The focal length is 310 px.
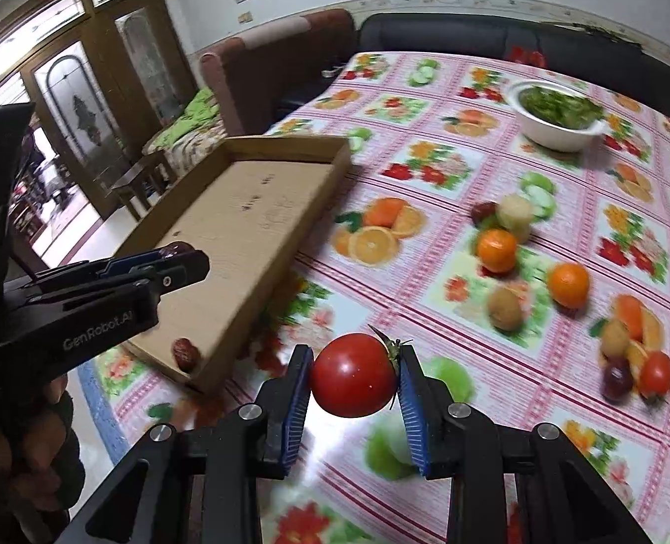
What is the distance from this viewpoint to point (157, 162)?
164.6cm

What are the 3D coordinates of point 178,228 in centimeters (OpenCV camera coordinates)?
(-19.7, -5.5, 34.6)

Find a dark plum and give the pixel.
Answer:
(616, 380)

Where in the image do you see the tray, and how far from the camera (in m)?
[244, 227], 0.313 m

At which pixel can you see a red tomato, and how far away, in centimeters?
[353, 375], 10.1 centimeters

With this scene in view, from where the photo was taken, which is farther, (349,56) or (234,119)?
(349,56)

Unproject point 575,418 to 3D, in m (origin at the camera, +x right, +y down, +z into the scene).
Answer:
(0.153, 0.095, 0.134)

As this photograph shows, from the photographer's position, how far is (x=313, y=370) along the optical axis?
109mm

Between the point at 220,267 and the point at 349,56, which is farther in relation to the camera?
the point at 349,56

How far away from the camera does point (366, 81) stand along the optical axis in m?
0.503

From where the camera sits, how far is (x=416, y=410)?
7.7cm

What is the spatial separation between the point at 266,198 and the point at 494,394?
0.978ft

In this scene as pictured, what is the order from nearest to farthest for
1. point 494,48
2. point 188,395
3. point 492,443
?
point 492,443 → point 188,395 → point 494,48

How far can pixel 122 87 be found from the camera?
202.6cm

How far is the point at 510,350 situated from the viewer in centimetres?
17.9

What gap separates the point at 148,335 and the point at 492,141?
17.89 inches

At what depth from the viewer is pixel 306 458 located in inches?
6.49

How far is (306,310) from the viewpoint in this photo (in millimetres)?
239

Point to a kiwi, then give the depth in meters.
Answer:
(504,313), 0.178 meters

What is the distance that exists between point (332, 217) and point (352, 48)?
1.713 m

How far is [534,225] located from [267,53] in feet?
4.804
